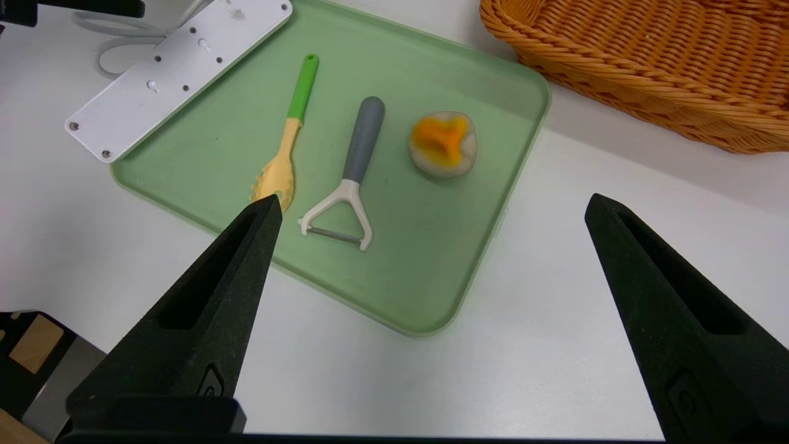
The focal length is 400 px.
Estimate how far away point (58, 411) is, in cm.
46.8
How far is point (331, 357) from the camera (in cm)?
34.0
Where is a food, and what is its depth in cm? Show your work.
Position in the image: (442, 142)
Endpoints: (409, 144), (476, 144)
Span in the image = 476 - 409 = 67 px
Real span ~ 5.7 cm
Depth = focal length * real span / span in the image = 400 * 5.7 / 67 = 34.0 cm
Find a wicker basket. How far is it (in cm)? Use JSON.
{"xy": [680, 60], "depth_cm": 35.6}
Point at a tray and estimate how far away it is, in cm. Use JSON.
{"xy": [193, 167], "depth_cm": 40.4}
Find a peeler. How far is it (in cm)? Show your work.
Position in the image: (371, 110)
Endpoints: (333, 238), (371, 97)
Span in the image = sqrt((371 - 333)**2 + (238 - 97)**2) = 146 px
Real span ~ 13.6 cm
Depth = focal length * real span / span in the image = 400 * 13.6 / 146 = 37.3 cm
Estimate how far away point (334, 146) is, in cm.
38.9
